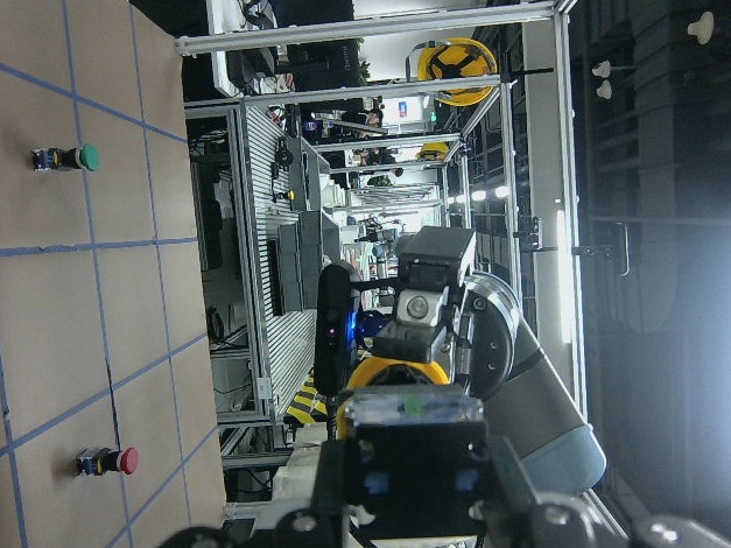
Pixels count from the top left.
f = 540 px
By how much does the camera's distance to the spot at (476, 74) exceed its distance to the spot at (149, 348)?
97.4 cm.
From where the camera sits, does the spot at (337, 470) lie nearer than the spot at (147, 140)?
Yes.
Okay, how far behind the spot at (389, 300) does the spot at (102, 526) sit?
47.8 cm.
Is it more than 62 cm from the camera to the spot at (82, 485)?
Yes.
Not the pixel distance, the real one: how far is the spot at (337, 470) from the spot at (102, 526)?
89.8 cm.
